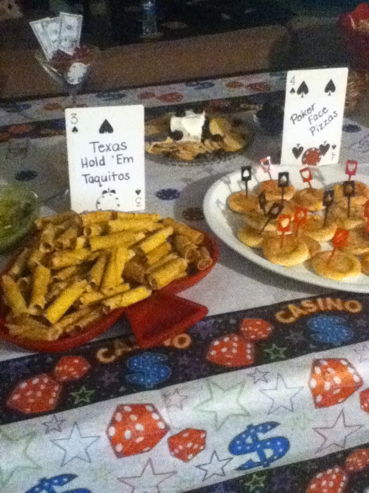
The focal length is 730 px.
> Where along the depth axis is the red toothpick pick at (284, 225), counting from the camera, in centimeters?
126.0
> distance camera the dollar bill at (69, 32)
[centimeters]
157.1
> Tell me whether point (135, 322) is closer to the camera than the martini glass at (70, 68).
Yep.
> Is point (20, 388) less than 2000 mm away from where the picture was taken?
Yep.
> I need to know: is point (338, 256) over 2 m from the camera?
Nope.
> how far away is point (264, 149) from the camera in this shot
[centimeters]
168.1
